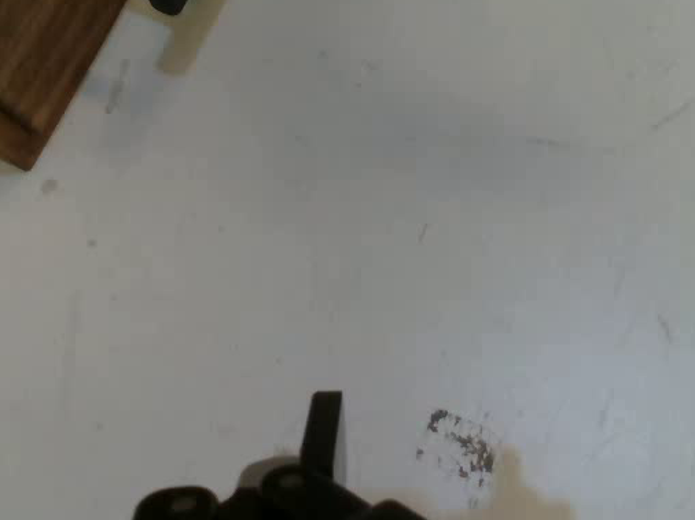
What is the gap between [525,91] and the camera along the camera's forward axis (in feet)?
1.329

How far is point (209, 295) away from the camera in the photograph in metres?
0.402

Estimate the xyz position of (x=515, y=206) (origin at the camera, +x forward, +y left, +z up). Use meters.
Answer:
(0.393, -0.080, 0.026)

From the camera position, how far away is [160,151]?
0.420 meters

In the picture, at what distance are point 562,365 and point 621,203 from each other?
8.2 cm

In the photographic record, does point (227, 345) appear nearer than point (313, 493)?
No

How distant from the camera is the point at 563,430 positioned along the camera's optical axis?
0.368m

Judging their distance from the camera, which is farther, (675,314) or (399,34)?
(399,34)

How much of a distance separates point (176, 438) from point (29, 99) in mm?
174

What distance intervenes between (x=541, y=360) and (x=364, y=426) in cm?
8.6

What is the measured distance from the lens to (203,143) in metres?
0.419

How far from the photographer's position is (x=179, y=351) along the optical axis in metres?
0.397

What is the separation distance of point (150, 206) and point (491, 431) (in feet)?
0.646

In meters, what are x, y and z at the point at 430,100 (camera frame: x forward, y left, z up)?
(0.410, -0.041, 0.079)

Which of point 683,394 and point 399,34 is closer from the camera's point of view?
point 683,394

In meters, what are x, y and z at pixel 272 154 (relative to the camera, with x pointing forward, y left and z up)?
(0.413, 0.037, 0.053)

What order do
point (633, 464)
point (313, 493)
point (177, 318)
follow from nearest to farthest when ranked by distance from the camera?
point (313, 493) → point (633, 464) → point (177, 318)

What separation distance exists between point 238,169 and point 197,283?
2.37 inches

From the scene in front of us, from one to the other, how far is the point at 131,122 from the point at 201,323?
110mm

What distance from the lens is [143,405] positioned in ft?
1.292

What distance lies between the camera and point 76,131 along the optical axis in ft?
1.403

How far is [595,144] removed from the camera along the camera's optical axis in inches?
15.55

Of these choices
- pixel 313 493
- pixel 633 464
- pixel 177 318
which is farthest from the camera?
pixel 177 318
